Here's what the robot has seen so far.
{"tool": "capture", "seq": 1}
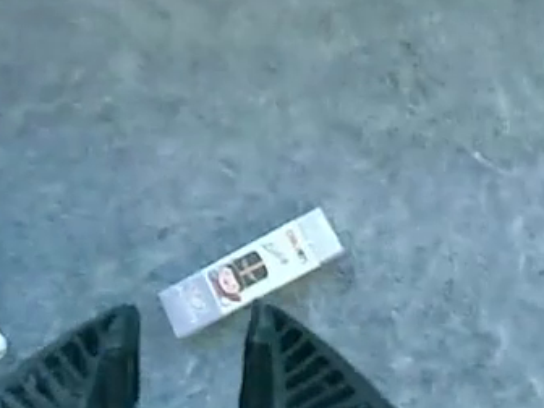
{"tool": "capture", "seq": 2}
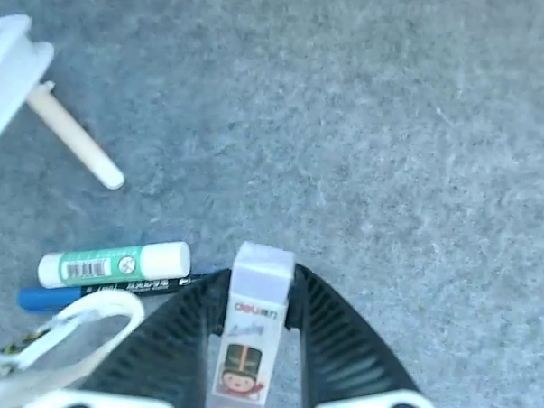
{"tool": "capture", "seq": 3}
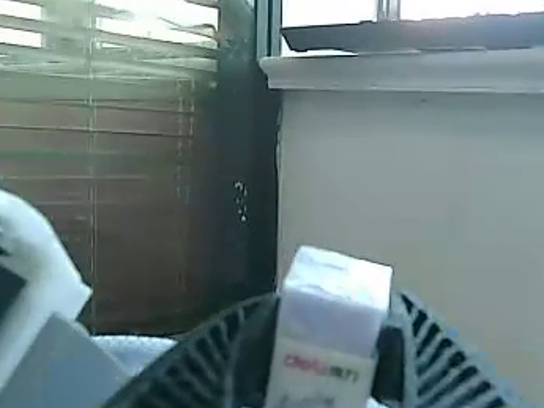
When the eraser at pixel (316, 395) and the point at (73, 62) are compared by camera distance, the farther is the point at (73, 62).
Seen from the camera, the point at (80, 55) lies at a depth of 69.7 cm.
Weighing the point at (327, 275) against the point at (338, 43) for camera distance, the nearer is the point at (327, 275).
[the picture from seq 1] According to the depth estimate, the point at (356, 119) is 25.4 cm from the camera.
